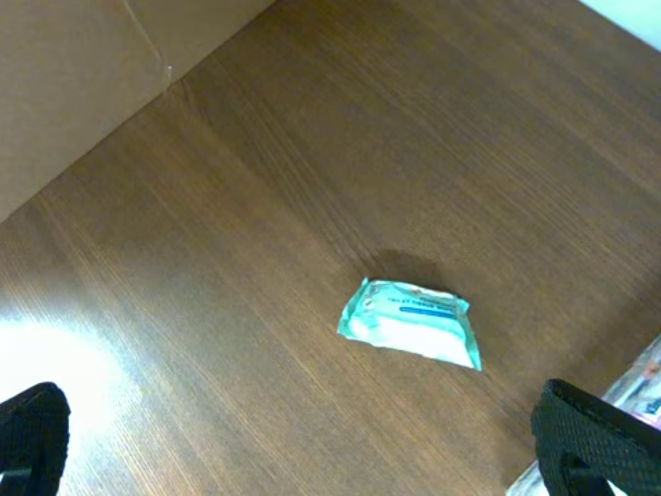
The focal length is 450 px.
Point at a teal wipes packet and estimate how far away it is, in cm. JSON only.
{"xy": [406, 317], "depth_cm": 39.0}
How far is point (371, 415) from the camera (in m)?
0.41
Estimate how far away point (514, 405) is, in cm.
40.3
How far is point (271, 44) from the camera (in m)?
0.55
